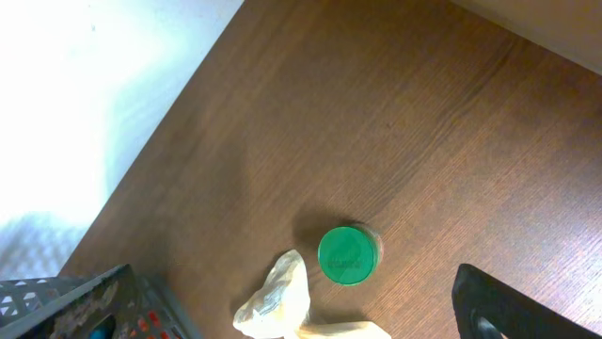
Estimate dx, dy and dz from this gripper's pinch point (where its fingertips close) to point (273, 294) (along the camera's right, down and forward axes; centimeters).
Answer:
(-3.3, 13.2, 30.8)

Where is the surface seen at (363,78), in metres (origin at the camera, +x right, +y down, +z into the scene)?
(0.096, -0.132, 0.450)

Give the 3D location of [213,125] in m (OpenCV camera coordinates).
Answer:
(-0.150, -0.076, 0.544)

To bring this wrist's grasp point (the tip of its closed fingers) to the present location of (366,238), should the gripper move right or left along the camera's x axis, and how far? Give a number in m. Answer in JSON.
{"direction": "right", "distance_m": 0.076}

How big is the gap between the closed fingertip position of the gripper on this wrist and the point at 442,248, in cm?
34.7

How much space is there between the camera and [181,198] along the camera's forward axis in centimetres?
55.2

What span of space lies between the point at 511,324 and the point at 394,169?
361mm

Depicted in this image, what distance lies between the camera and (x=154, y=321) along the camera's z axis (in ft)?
1.590

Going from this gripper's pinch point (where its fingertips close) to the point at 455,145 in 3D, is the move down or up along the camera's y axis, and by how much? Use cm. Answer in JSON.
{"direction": "up", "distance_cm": 6.4}

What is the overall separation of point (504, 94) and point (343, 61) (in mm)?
219

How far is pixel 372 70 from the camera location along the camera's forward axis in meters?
0.446

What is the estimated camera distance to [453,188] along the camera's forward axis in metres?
0.386

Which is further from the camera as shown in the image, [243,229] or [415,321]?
[243,229]

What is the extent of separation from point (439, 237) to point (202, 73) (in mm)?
481

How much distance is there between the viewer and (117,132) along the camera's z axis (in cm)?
53.9

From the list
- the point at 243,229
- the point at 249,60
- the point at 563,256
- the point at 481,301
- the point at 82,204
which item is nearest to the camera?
the point at 481,301

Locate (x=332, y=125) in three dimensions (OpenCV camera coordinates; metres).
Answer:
(0.051, -0.064, 0.459)

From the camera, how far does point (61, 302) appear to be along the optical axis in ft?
0.225

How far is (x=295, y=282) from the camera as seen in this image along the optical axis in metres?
0.413

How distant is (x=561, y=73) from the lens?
35.8cm

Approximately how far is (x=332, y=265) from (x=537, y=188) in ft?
0.838

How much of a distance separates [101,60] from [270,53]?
0.837 ft

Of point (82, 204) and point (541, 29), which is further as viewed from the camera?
point (82, 204)

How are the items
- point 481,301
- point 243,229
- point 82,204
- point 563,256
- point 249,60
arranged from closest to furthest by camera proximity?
1. point 481,301
2. point 563,256
3. point 243,229
4. point 249,60
5. point 82,204

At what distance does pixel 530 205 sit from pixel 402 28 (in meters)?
0.286

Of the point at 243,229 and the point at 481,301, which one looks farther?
the point at 243,229

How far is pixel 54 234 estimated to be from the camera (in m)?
0.585
